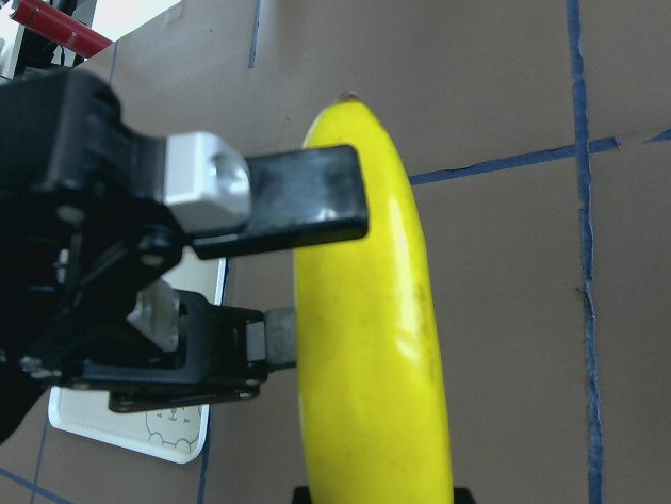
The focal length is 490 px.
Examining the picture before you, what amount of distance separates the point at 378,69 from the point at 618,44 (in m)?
0.23

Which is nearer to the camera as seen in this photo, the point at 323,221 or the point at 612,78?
the point at 323,221

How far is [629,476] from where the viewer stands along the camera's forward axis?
1.048ft

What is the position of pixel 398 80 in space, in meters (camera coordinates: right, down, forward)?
(0.065, -0.177, 0.506)

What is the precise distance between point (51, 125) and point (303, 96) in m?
0.52

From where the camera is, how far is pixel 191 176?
10.5cm

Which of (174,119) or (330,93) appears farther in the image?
(174,119)

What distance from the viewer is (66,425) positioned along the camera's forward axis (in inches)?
29.37

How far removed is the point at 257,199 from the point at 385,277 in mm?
40

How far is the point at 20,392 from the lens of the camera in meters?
0.15

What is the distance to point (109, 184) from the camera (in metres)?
0.10

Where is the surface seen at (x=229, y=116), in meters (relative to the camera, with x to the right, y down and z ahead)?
(-0.145, -0.185, 0.672)

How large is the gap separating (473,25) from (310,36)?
0.22 m

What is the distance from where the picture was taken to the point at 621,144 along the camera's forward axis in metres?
0.36

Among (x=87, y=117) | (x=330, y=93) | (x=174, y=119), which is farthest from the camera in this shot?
(x=174, y=119)

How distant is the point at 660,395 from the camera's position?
0.32 meters

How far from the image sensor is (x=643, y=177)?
1.151 feet

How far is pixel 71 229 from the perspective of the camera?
103 millimetres

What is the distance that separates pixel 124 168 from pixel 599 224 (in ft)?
1.16

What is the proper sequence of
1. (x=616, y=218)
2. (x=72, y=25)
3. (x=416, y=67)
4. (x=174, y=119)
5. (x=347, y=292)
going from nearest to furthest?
(x=347, y=292), (x=616, y=218), (x=416, y=67), (x=174, y=119), (x=72, y=25)

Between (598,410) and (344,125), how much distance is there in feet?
0.97

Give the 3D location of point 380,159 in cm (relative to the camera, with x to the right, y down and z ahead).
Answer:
(1.4, -2.8, 14.8)

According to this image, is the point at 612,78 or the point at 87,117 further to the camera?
the point at 612,78
